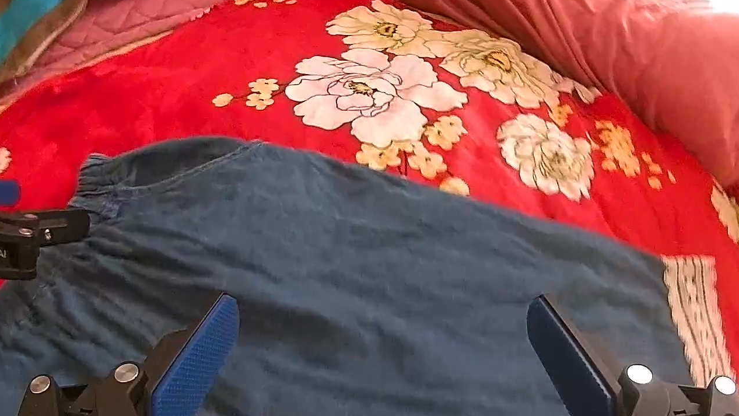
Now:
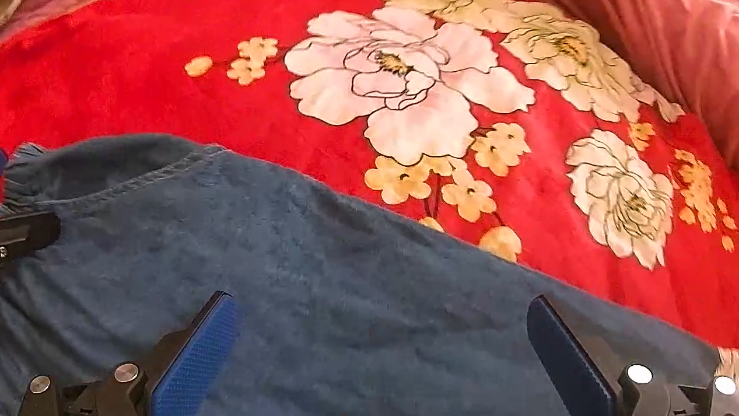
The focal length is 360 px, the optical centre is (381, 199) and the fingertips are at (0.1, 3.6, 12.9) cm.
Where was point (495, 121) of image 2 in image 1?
[439, 116]
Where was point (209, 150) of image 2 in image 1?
[253, 143]
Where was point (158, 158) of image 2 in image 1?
[214, 151]
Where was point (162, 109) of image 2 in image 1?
[199, 130]
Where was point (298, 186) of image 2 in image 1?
[317, 159]
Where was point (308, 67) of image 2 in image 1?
[303, 95]
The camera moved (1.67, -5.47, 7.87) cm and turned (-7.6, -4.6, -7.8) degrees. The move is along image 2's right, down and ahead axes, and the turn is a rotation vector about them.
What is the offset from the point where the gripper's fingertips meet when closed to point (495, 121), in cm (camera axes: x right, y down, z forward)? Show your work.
In image 1: (439, 116)
Lens distortion: small
With the camera's turn undone = (439, 116) rotated by (7.6, 4.6, 7.8) degrees = (487, 73)
Disparity in y = 73 - 121 = -48 px
Pixels from centre = 73 - 199 = -126 px
Depth = (focal length * move down - pixels from centre * move ahead) / disparity = (360 * (-5.47) - (-126) * 7.87) / (-48) = (-1969.2 - (-991.62)) / (-48) = -977.58 / (-48) = 20.4 cm
Right of the camera: about 6.8 cm
Down from the camera: about -4.7 cm
From the fingertips = (right, down, depth) - fingertips = (6.8, -4.7, 20.4) - (0.1, 3.6, 12.9) = (6.7, -8.3, 7.5) cm
Is that point where the fingertips would close? no
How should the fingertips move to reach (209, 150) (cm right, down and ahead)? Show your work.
In image 1: (253, 143)
Lens distortion: too large to triangulate
Estimated depth: about 14.1 cm
Right of the camera: about -7.4 cm
Down from the camera: about -2.1 cm
From the fingertips = (right, down, depth) - fingertips = (-7.4, -2.1, 14.1) - (0.1, 3.6, 12.9) = (-7.5, -5.7, 1.2) cm
Is that point where the fingertips would close? no
